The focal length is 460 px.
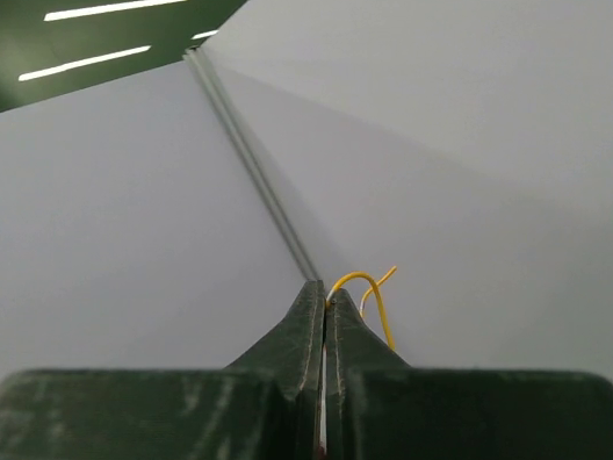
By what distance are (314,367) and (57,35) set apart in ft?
8.797

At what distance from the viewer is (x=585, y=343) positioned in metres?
0.706

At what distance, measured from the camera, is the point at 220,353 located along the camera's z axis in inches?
36.70

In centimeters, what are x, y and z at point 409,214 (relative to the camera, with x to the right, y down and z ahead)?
(19.0, -2.9, 82.9)

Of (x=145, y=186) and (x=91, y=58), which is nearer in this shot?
(x=145, y=186)

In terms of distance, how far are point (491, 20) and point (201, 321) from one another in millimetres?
724

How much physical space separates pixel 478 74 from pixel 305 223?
51.7 centimetres

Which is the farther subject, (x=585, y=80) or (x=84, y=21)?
(x=84, y=21)

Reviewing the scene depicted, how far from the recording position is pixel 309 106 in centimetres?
86.4

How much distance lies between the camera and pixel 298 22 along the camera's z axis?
78.9 centimetres

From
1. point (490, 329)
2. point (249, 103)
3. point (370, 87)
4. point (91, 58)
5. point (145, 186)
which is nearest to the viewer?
point (370, 87)

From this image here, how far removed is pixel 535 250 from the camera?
0.692 m

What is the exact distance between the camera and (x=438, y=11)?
625 mm

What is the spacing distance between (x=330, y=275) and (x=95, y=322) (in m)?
0.502

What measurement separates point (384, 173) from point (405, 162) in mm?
54

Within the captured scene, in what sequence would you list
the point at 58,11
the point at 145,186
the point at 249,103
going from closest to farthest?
the point at 145,186, the point at 249,103, the point at 58,11

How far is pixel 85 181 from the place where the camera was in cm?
82.4

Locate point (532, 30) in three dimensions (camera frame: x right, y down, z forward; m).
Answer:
(0.285, -0.252, 0.560)

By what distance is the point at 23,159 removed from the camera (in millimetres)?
771

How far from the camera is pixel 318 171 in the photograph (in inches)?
36.66

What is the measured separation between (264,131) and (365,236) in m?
0.309

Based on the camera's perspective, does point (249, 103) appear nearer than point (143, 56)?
Yes

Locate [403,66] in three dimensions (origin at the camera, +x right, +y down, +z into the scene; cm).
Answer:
(15.1, -25.2, 70.0)
